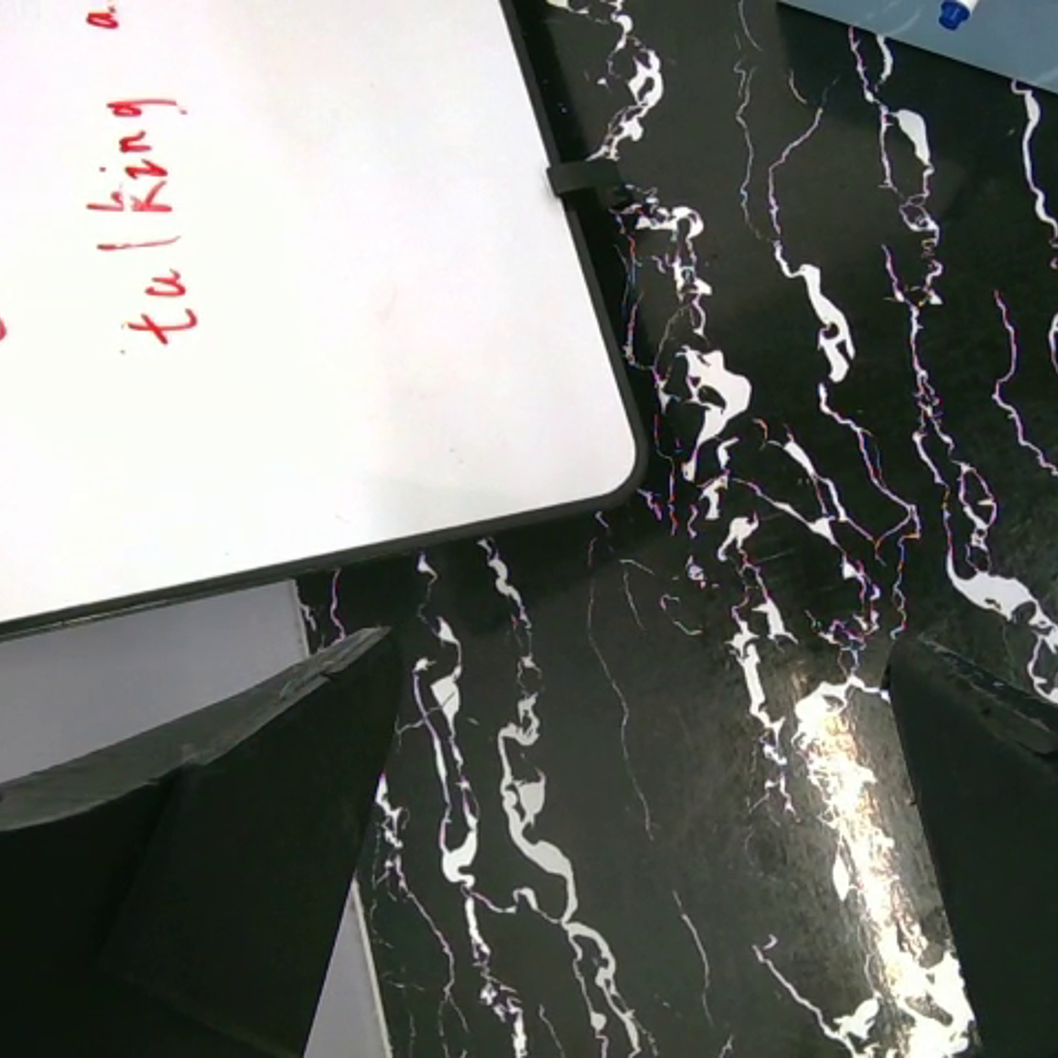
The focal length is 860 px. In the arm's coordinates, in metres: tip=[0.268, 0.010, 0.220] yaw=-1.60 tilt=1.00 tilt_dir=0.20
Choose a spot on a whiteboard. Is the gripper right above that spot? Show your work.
Whiteboard: at (384, 369)
Going straight down, the gripper lands at: (825, 633)
Error right in the image ≈ -0.153 m
Error up in the image ≈ 0.098 m
Image right, in the arm's axes = (cos(yaw), sin(yaw)) = (cos(-1.60), sin(-1.60)) = (-0.029, -1.000)
Image up, in the arm's axes = (-sin(yaw), cos(yaw)) = (1.000, -0.029)
Move = error right · image right + error up · image up = -0.153 · (-0.029, -1.000) + 0.098 · (1.000, -0.029) = (0.102, 0.150) m
New position = tip + move = (0.268, 0.010) + (0.102, 0.150) = (0.370, 0.160) m
Distance to move = √(0.102² + 0.150²) = 0.181 m
Lined up (within 0.02 m)? 0.181 ≥ 0.02, so no
